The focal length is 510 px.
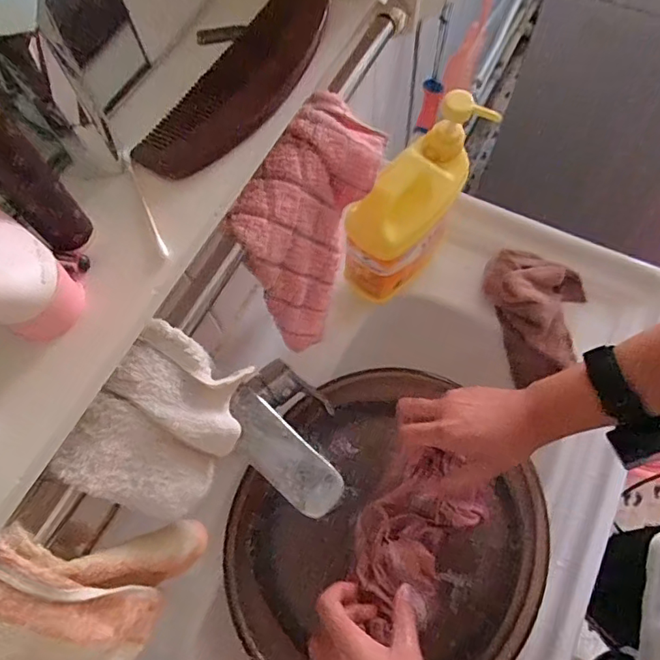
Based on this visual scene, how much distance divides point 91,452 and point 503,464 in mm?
364

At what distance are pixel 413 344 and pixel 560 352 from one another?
0.615ft

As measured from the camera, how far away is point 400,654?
0.420 metres

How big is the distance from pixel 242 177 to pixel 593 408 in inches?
13.55

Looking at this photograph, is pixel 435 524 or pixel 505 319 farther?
pixel 505 319

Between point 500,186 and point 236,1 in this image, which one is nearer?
point 236,1

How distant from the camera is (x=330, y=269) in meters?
0.433

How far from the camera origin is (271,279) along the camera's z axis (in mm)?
383

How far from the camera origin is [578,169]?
3.629ft

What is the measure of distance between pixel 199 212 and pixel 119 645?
29.3 centimetres

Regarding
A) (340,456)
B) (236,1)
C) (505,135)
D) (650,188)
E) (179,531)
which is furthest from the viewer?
(505,135)

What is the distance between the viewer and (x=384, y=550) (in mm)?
503

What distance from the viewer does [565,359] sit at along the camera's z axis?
1.979ft

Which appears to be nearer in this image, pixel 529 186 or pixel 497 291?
pixel 497 291

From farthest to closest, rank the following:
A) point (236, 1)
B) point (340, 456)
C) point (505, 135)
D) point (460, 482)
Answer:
point (505, 135) → point (340, 456) → point (460, 482) → point (236, 1)

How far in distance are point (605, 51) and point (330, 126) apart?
0.767m

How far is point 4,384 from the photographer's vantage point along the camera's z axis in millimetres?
235

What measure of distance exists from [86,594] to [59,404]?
121mm

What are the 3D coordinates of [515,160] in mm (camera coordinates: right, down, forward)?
(431, -393, 1175)

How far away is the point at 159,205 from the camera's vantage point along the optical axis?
26.1cm

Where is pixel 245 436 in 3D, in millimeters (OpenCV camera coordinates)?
(-62, 78, 370)

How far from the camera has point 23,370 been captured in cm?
24.0

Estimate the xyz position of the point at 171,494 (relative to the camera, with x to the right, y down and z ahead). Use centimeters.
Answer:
(-10.3, 10.6, 32.7)
